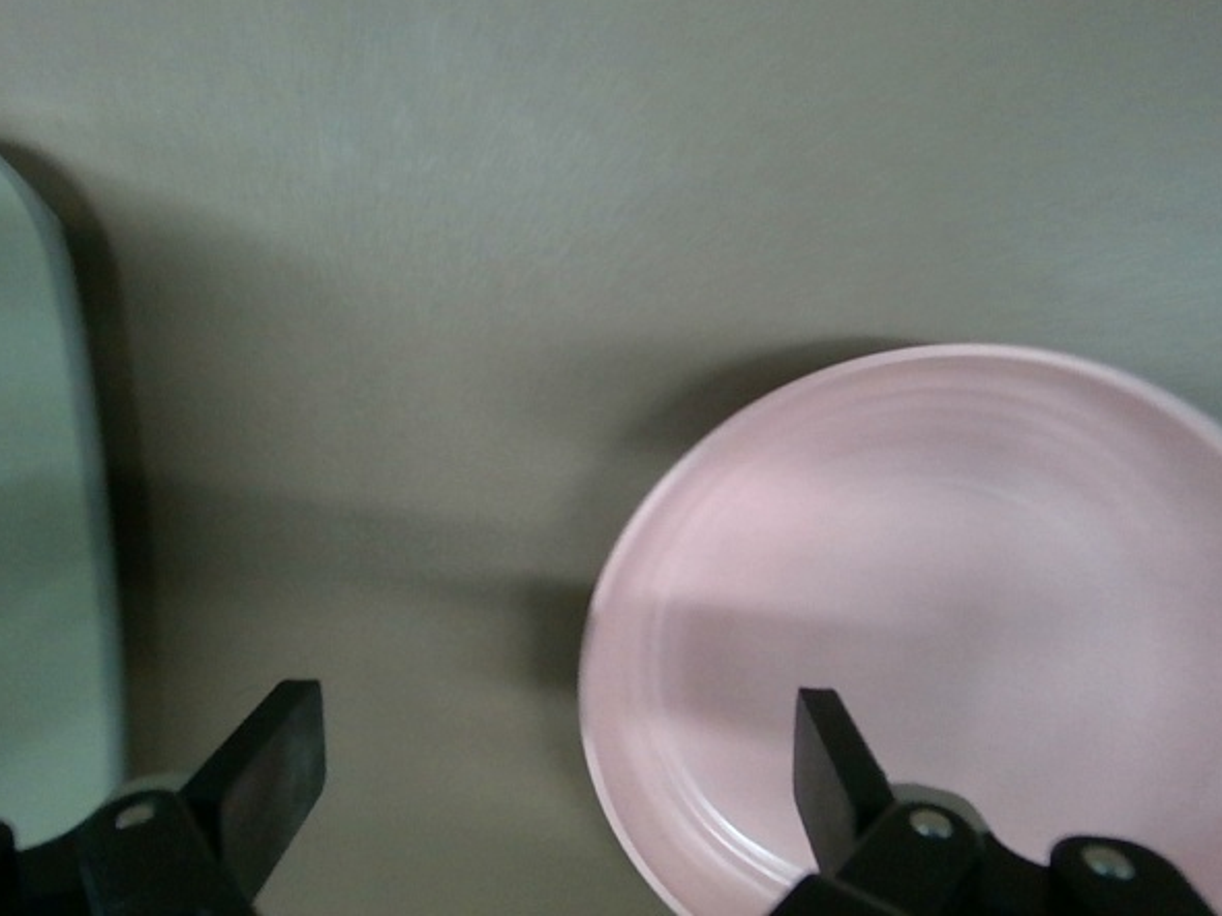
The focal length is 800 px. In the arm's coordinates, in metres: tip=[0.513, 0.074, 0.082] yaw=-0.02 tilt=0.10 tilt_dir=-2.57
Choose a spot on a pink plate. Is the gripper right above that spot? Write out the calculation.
Pink plate: at (935, 606)
Going straight down, the gripper lands at: (594, 610)
Error right in the image ≈ 0.100 m
Error up in the image ≈ -0.003 m
Image right, in the arm's axes = (cos(yaw), sin(yaw)) = (cos(-0.02), sin(-0.02)) = (1.000, -0.020)
Image up, in the arm's axes = (-sin(yaw), cos(yaw)) = (0.020, 1.000)
Move = error right · image right + error up · image up = 0.100 · (1.000, -0.020) + (-0.003) · (0.020, 1.000) = (0.100, -0.005) m
New position = tip + move = (0.513, 0.074) + (0.100, -0.005) = (0.613, 0.069) m
Distance to move = √(0.100² + (-0.005)²) = 0.100 m
Lined up (within 0.02 m)? 0.100 ≥ 0.02, so no
